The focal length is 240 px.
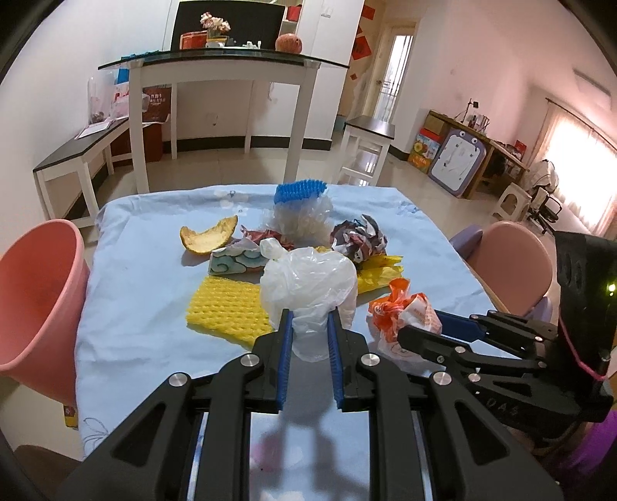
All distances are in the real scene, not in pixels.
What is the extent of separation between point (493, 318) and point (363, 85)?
3784 millimetres

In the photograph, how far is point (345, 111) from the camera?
3029 mm

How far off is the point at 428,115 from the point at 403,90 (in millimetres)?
451

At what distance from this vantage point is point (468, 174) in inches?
76.37

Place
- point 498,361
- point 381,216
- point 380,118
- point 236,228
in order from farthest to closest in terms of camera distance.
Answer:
point 380,118 → point 381,216 → point 236,228 → point 498,361

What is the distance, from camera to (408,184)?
79.25 inches

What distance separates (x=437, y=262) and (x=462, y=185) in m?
2.331

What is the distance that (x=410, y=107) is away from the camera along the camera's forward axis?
2247 mm

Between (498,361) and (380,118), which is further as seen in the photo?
(380,118)

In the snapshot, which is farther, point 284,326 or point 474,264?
point 474,264

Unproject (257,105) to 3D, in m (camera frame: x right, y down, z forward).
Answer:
(-0.420, -1.203, 1.618)

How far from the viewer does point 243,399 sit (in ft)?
0.202

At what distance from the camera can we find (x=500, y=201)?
194.0 cm

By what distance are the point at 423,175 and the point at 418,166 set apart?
17.1cm

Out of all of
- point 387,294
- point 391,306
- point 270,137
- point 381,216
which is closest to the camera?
point 391,306

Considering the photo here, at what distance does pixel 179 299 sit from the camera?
19.5 cm

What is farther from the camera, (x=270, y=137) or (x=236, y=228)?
(x=270, y=137)

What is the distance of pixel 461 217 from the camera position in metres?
1.786

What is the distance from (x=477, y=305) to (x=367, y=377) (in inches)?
10.62

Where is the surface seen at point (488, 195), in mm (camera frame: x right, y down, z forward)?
(2618, -864, 2680)

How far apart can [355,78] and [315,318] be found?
3751mm

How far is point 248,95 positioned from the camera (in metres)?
1.545

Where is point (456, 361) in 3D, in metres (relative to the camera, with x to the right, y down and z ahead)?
(0.087, 0.064, 0.111)
